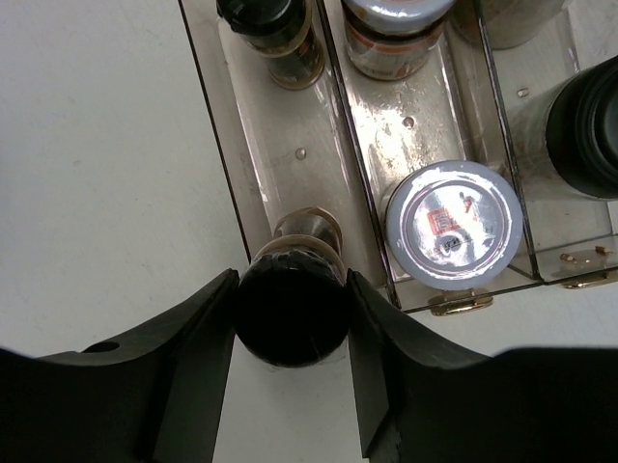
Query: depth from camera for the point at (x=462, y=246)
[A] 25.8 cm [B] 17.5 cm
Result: B
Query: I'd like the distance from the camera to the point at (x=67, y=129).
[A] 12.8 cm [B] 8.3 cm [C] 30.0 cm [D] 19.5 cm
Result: C
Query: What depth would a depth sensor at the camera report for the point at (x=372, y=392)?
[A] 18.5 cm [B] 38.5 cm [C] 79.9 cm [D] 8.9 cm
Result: D
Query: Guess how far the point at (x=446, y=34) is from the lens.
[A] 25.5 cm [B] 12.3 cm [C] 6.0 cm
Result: A
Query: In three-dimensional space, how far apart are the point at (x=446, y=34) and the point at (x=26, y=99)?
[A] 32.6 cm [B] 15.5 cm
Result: A
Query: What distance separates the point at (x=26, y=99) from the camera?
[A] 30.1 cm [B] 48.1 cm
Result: A
